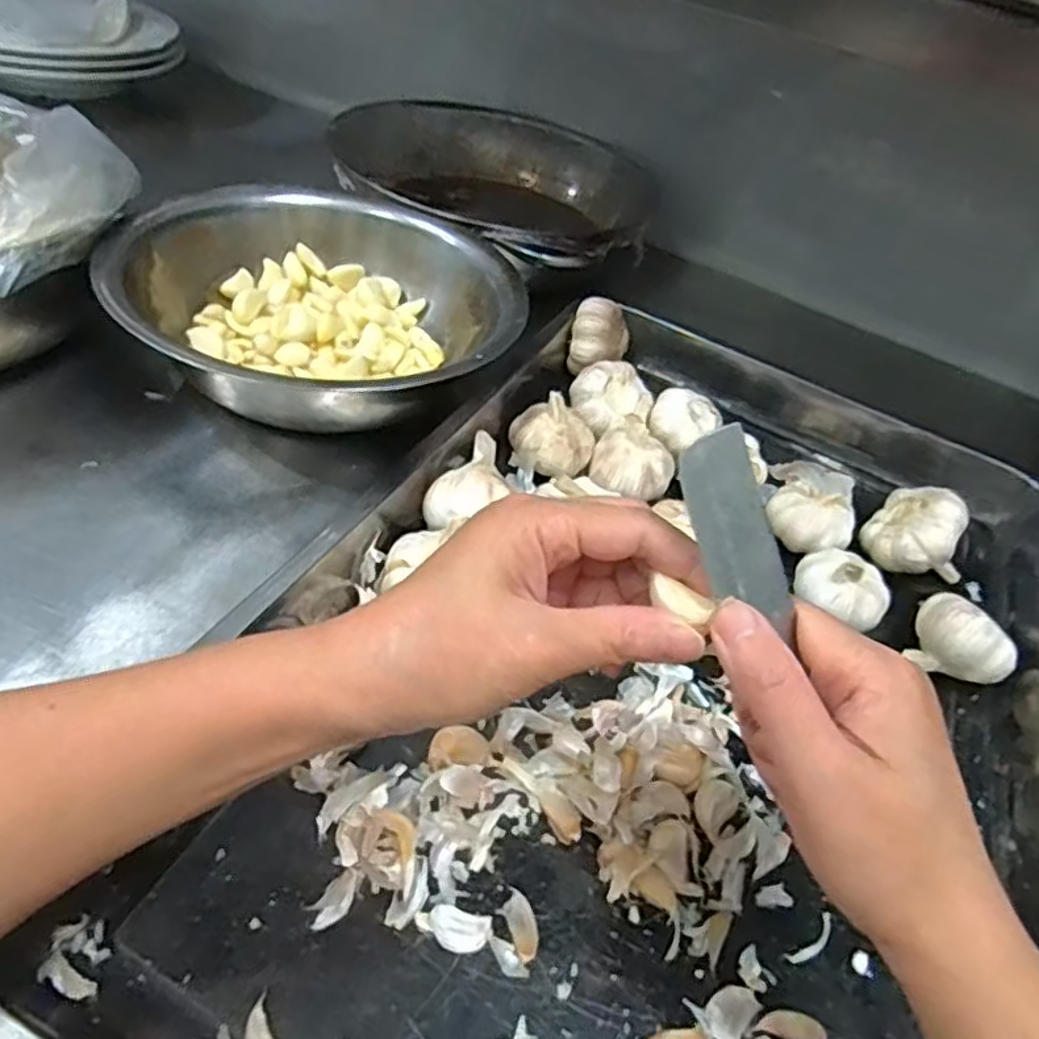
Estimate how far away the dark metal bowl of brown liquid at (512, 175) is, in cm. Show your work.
Edge pixels: (329, 124), (643, 234)
True size ≈ 33.1 cm
Size in the image = √((643 - 329)² + (234 - 124)²) = 333 px
Focal length ≈ 760 px
Distance = focal length · true size / size in the image = 760 · 33.1 / 333 = 75.5 cm
